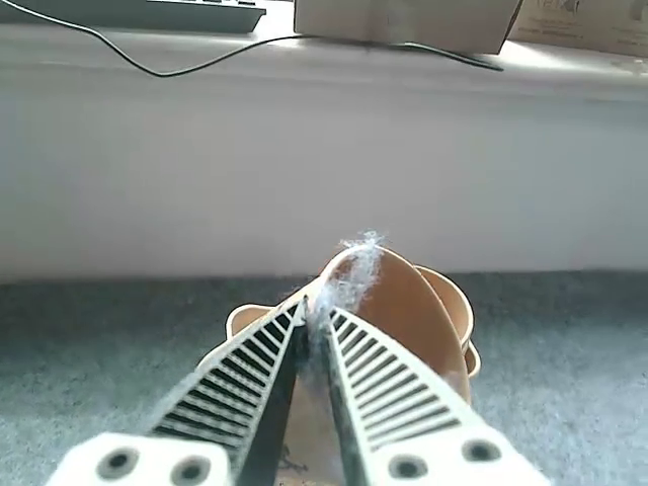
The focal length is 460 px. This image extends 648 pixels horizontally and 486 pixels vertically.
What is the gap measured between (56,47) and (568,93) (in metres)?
0.44

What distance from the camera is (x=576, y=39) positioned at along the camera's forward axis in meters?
0.46

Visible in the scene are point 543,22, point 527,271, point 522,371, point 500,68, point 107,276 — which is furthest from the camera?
point 527,271

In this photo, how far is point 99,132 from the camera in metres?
0.43

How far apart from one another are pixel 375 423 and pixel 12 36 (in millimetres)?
388

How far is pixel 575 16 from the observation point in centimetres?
44.4

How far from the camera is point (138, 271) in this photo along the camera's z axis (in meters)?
0.53

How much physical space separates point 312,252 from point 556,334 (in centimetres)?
30.1

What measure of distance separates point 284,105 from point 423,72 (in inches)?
5.16

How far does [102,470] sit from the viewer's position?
0.07m

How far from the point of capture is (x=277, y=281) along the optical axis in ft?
1.82

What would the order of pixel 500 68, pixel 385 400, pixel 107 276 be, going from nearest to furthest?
pixel 385 400 → pixel 500 68 → pixel 107 276

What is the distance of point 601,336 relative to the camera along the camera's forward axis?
0.54 meters

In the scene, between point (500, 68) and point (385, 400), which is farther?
point (500, 68)

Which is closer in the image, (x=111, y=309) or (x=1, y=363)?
(x=1, y=363)

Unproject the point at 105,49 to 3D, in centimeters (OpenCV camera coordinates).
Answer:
(-16.4, -14.6, 34.4)

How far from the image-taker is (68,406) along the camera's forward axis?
0.40 meters

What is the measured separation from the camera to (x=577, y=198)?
0.56 meters

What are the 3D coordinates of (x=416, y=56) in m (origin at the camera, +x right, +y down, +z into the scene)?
(0.080, -0.162, 0.395)

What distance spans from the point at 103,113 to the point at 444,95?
12.60 inches

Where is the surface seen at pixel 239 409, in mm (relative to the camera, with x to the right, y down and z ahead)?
(-17, 33, 91)

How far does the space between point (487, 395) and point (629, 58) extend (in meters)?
0.37

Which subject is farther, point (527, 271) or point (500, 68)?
point (527, 271)
